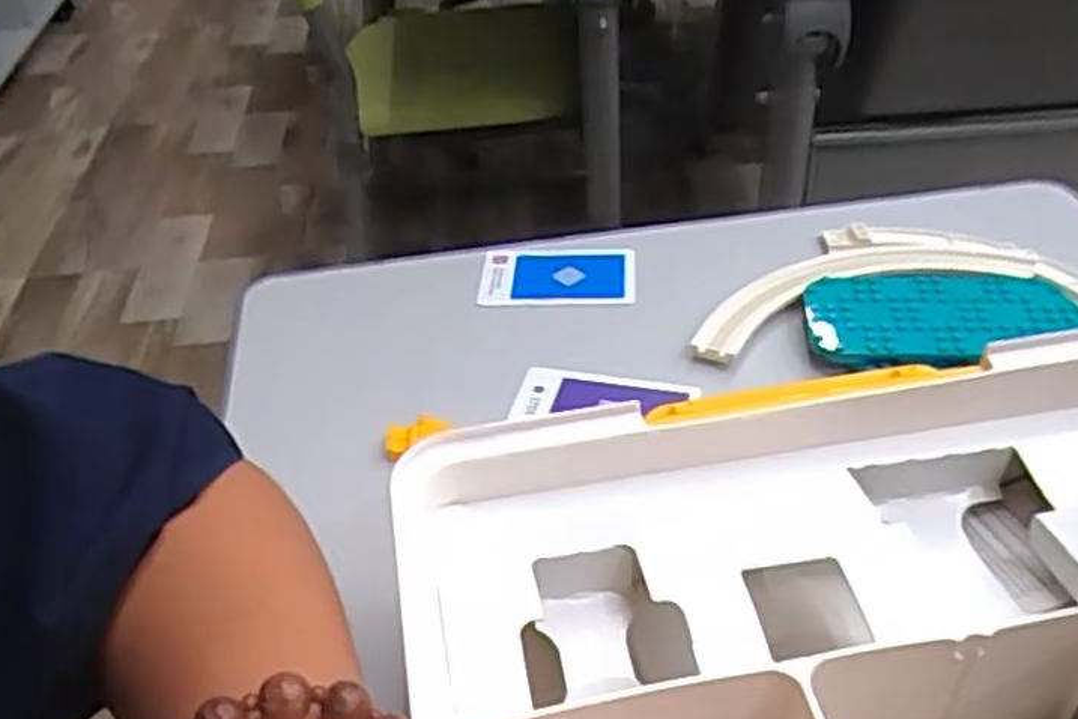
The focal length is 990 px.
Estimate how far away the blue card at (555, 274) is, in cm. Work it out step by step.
Edge pixels: (479, 279), (634, 277)
Physical size ~ 8.6 cm
Apparent size = sqrt((634 - 479)**2 + (279 - 277)**2) = 155 px
Distance from the camera = focal length * physical size / apparent size = 990 * 8.6 / 155 = 54.9 cm
